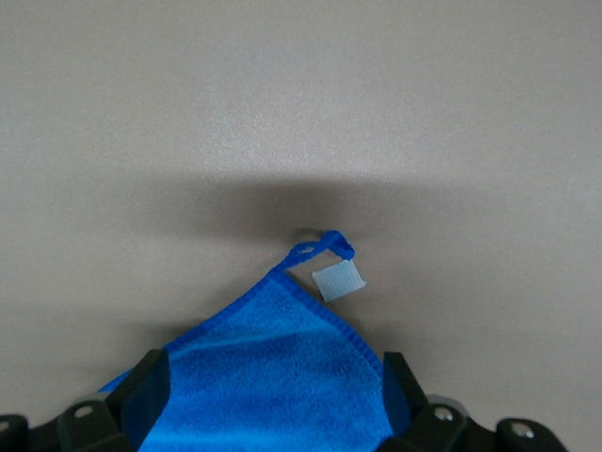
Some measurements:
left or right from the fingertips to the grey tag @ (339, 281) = Right.
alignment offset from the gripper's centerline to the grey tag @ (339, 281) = Right by 0.029 m, then up by 0.030 m.
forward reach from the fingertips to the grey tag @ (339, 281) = 0.025 m.
